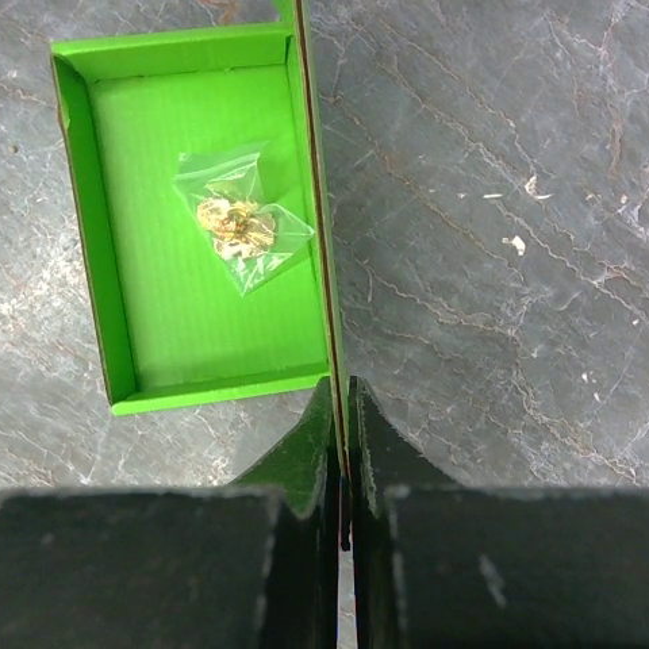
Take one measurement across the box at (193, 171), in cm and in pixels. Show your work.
Real size ~ 12.8 cm
Edges: (179, 31), (218, 401)
Size in the image = sqrt((218 - 179)**2 + (401 - 31)**2) = 372 px
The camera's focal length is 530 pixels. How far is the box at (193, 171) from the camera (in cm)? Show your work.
Depth = focal length * real size / size in the image = 530 * 12.8 / 372 = 18.2 cm
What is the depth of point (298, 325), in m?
0.208
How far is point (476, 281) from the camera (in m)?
0.219
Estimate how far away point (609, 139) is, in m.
0.223
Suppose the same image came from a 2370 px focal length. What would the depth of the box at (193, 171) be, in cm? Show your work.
Depth = focal length * real size / size in the image = 2370 * 12.8 / 372 = 81.5 cm
